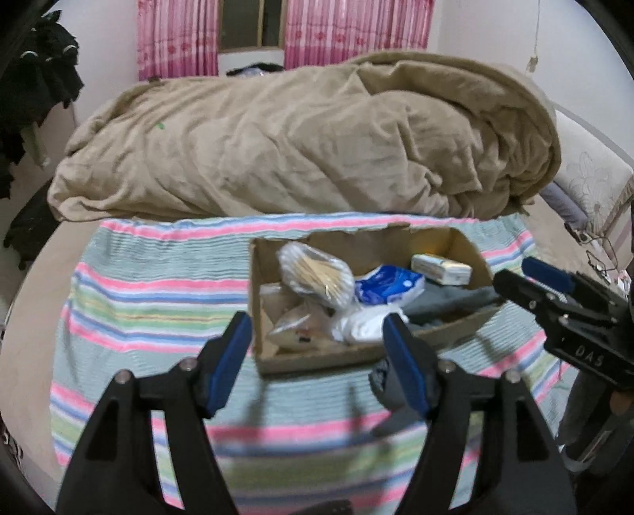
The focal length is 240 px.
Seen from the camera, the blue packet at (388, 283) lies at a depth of 23.8 cm.
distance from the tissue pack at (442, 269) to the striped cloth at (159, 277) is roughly 33.6 cm
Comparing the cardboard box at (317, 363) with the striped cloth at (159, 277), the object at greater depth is the striped cloth.
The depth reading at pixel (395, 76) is 36.6 cm.
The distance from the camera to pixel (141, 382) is 6.5 cm.
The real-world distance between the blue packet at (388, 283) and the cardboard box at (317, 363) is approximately 10.9 cm.
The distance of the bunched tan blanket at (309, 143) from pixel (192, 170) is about 19.2 cm.
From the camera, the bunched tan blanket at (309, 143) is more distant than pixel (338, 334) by 15.9 cm.
